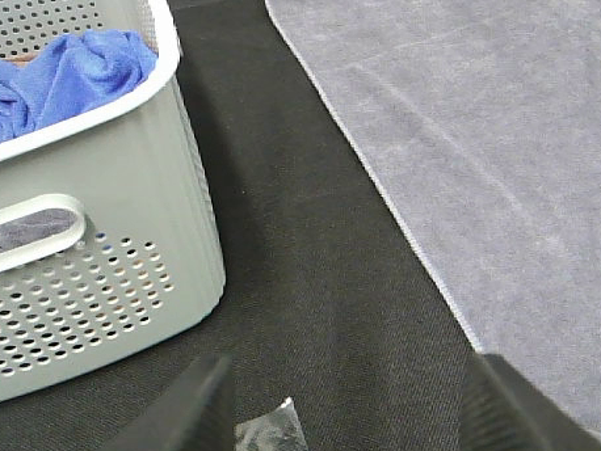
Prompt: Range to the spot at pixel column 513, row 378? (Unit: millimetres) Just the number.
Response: 104

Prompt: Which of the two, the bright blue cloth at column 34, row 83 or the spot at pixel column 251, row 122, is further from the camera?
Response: spot at pixel column 251, row 122

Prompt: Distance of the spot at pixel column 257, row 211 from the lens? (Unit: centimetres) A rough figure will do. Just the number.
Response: 51

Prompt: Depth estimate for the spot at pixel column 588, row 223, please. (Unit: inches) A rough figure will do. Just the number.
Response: 18

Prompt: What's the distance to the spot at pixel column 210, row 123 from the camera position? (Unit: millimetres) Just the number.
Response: 585

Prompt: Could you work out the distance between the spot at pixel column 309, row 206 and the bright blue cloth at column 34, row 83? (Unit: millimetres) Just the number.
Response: 219

